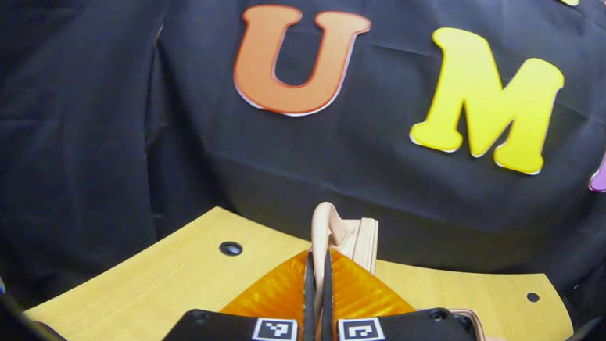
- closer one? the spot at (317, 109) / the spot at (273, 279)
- The spot at (273, 279), it seems.
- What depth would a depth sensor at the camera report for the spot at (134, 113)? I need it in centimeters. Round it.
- Somewhere near 54 centimeters.
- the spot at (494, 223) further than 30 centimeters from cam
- yes
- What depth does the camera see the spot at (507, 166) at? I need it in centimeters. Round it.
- Roughly 40 centimeters.
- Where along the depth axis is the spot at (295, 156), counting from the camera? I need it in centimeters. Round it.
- Estimated at 55 centimeters.
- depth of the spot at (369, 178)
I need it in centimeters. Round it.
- Somewhere near 51 centimeters.
